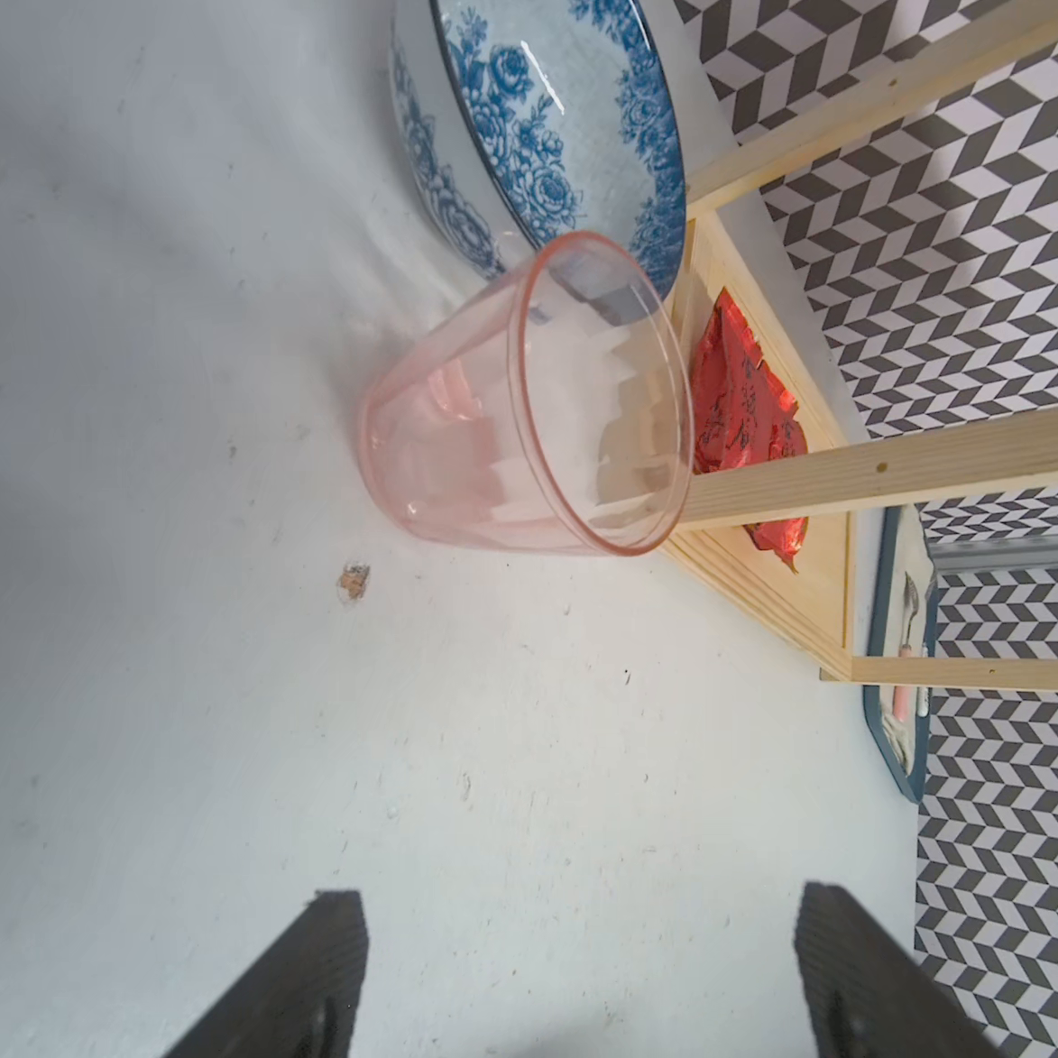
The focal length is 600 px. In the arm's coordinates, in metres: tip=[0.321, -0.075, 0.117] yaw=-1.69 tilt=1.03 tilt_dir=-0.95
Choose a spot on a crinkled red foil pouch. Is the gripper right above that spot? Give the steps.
Crinkled red foil pouch: pixel (745, 406)
Spot straight below the gripper: (253, 807)
Offset right in the picture: about 0.205 m
Offset up in the picture: about 0.150 m
Picture right, in the arm's axes = (cos(yaw), sin(yaw)) = (cos(-1.69), sin(-1.69)) = (-0.119, -0.993)
Picture up, in the arm's axes = (-sin(yaw), cos(yaw)) = (0.993, -0.119)
Move = offset right * picture right + offset up * picture up = 0.205 * (-0.119, -0.993) + 0.150 * (0.993, -0.119) = (0.125, -0.221) m
New position = tip + move = (0.321, -0.075) + (0.125, -0.221) = (0.446, -0.296) m
Length of the move = sqrt(0.125^2 + (-0.221)^2) = 0.254 m
Lined up (within 0.02 m)? 0.254 >= 0.02, so no
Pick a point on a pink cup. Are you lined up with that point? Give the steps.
Pink cup: pixel (504, 372)
Spot straight below the gripper: (253, 807)
Offset right in the picture: about 0.007 m
Offset up in the picture: about 0.091 m
Picture right, in the arm's axes = (cos(yaw), sin(yaw)) = (cos(-1.69), sin(-1.69)) = (-0.119, -0.993)
Picture up, in the arm's axes = (-sin(yaw), cos(yaw)) = (0.993, -0.119)
Move = offset right * picture right + offset up * picture up = 0.007 * (-0.119, -0.993) + 0.091 * (0.993, -0.119) = (0.090, -0.018) m
New position = tip + move = (0.321, -0.075) + (0.090, -0.018) = (0.411, -0.093) m
Length of the move = sqrt(0.090^2 + (-0.018)^2) = 0.092 m
Lined up (within 0.02 m)? 0.092 >= 0.02, so no
